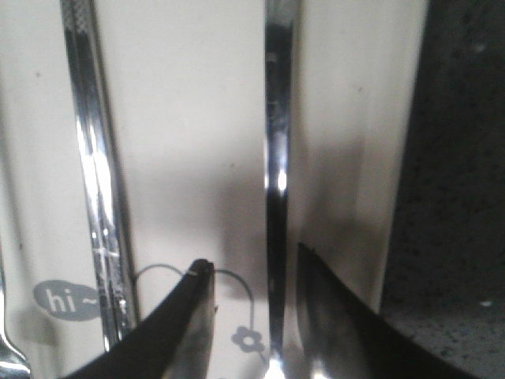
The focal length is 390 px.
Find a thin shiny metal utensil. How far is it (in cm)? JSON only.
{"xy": [111, 254], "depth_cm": 14.2}
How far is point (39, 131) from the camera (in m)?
0.13
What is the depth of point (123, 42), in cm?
11.8
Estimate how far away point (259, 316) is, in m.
0.14
